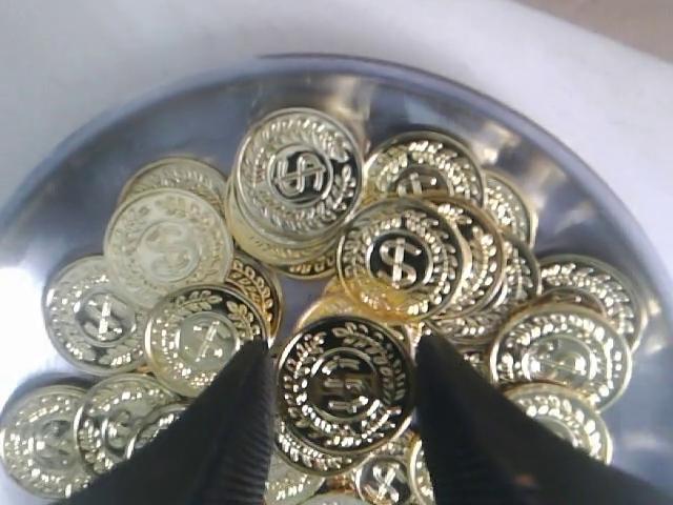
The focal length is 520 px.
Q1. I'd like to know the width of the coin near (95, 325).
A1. 3.5 cm

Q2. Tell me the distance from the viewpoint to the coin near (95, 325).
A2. 15.0 cm

